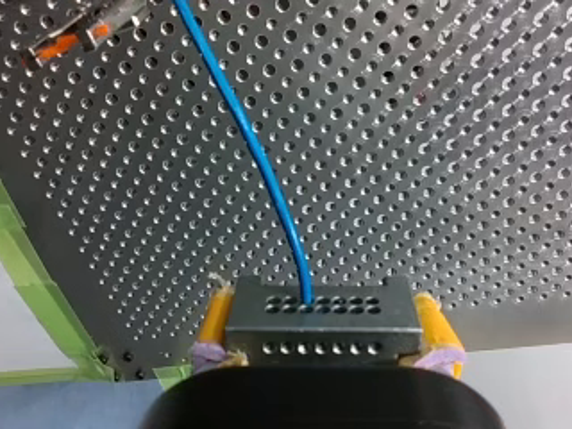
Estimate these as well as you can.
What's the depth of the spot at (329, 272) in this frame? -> 48.5 cm or so.
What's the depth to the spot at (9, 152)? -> The camera is 44.5 cm from the spot at (9, 152).
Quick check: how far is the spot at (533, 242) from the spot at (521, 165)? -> Close to 7.6 cm.
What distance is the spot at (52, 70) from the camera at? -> Approximately 40.0 cm.
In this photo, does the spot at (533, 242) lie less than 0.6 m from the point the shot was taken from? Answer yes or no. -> Yes
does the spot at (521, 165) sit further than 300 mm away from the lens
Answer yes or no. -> Yes
